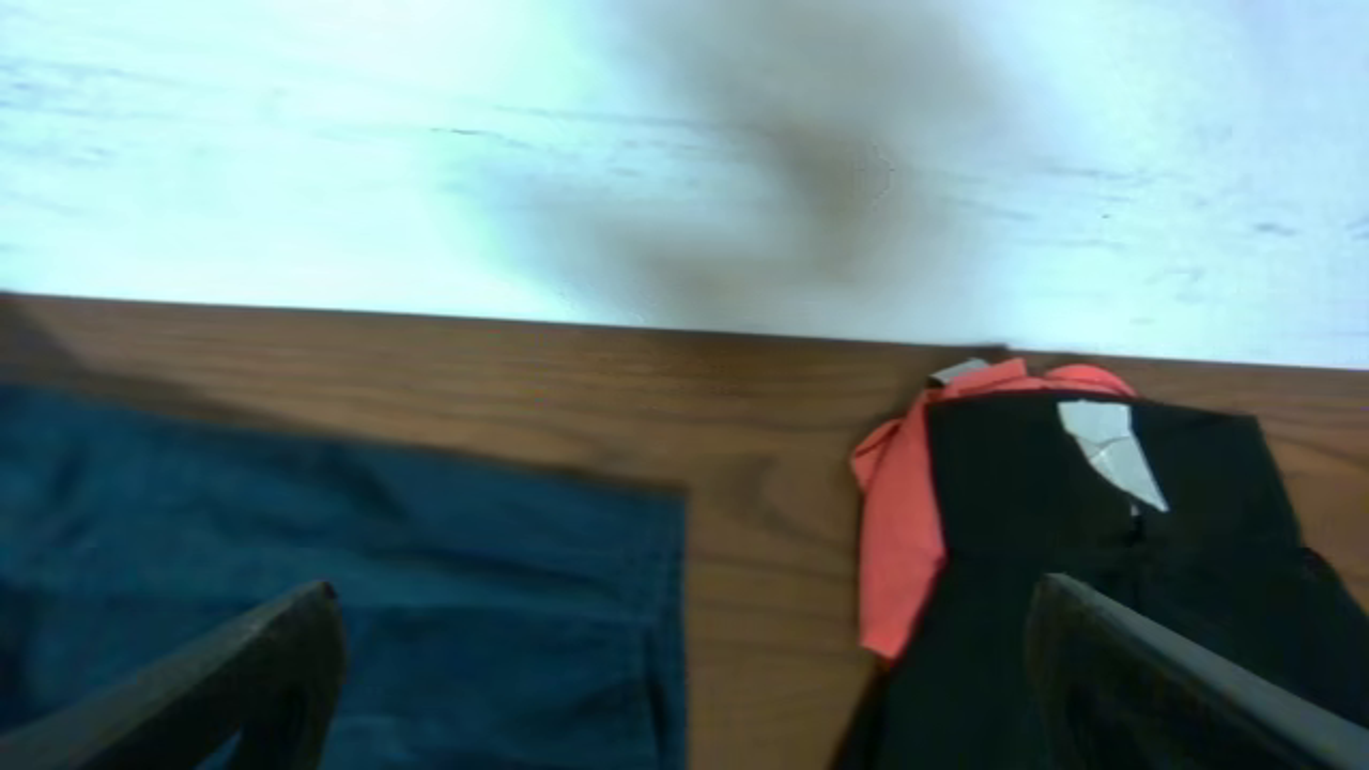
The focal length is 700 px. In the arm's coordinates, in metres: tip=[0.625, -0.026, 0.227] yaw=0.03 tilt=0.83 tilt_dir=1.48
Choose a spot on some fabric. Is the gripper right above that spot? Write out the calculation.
Fabric: at (1209, 565)
Going straight down, the gripper lands at: (612, 657)
Error right in the picture ≈ 0.293 m
Error up in the picture ≈ 0.043 m
Picture right, in the arm's axes = (cos(yaw), sin(yaw)) = (cos(0.03), sin(0.03)) = (1.000, 0.030)
Picture up, in the arm's axes = (-sin(yaw), cos(yaw)) = (-0.030, 1.000)
Move = error right × picture right + error up × picture up = 0.293 × (1.000, 0.030) + 0.043 × (-0.030, 1.000) = (0.292, 0.052) m
Target = tip + move = (0.625, -0.026) + (0.292, 0.052) = (0.917, 0.026) m
Distance to move = √(0.292² + 0.052²) = 0.297 m
Lined up (within 0.02 m)? 0.297 ≥ 0.02, so no
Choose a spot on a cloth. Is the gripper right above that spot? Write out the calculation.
Cloth: at (501, 567)
Going straight down, the gripper lands at: (612, 657)
Error right in the picture ≈ -0.052 m
Error up in the picture ≈ 0.039 m
Picture right, in the arm's axes = (cos(yaw), sin(yaw)) = (cos(0.03), sin(0.03)) = (1.000, 0.030)
Picture up, in the arm's axes = (-sin(yaw), cos(yaw)) = (-0.030, 1.000)
Move = error right × picture right + error up × picture up = -0.052 × (1.000, 0.030) + 0.039 × (-0.030, 1.000) = (-0.053, 0.037) m
Target = tip + move = (0.625, -0.026) + (-0.053, 0.037) = (0.572, 0.011) m
Distance to move = √((-0.053)² + 0.037²) = 0.065 m
Lined up (within 0.02 m)? 0.065 ≥ 0.02, so no
